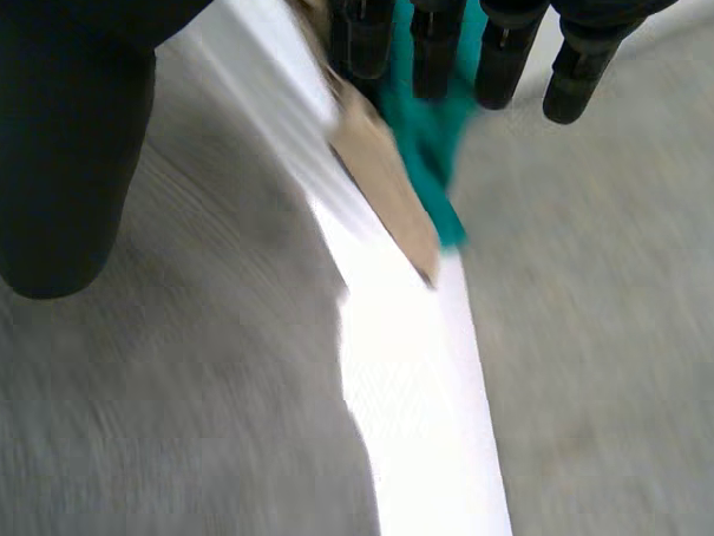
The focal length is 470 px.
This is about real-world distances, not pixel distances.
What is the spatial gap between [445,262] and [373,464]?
0.40m

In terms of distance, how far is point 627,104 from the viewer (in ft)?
2.44

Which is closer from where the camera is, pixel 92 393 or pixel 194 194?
pixel 92 393

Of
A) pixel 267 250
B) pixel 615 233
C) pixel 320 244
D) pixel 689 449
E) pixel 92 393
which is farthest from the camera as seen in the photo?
pixel 615 233

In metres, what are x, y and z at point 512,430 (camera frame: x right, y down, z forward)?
(0.206, 0.215, 0.619)

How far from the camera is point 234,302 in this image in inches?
9.23

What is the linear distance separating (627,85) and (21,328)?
881 millimetres

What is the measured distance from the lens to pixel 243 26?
33.2 centimetres

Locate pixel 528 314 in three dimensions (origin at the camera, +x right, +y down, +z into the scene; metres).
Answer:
(0.247, 0.067, 0.676)

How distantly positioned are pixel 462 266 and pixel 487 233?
70mm

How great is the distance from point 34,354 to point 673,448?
62.1 cm

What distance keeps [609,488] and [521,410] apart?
12.9cm

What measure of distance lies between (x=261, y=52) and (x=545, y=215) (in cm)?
53.9

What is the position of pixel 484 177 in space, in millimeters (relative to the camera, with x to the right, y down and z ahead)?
(224, -159, 821)

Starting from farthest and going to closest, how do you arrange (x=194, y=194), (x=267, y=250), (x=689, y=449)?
(x=689, y=449), (x=267, y=250), (x=194, y=194)

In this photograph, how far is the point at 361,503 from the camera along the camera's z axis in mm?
280

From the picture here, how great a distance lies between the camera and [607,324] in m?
0.62

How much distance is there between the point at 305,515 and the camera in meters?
0.23

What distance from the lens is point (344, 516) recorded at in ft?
0.85

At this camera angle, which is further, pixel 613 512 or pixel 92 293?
pixel 613 512

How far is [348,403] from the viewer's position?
30.1 centimetres

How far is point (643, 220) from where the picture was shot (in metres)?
0.65

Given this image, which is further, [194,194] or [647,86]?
[647,86]
